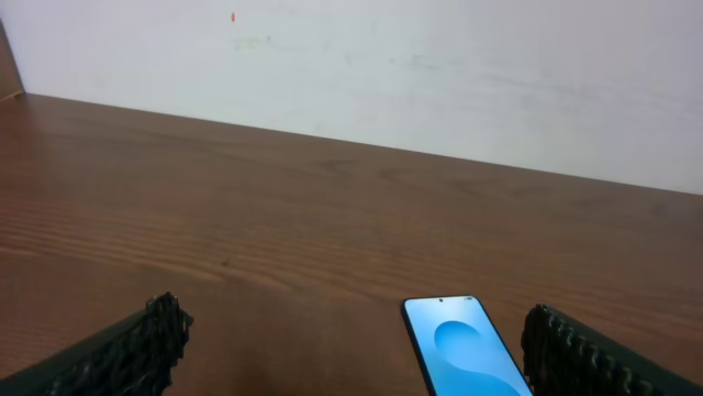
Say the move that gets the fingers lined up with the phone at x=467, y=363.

right by 8.7 cm, down by 15.9 cm

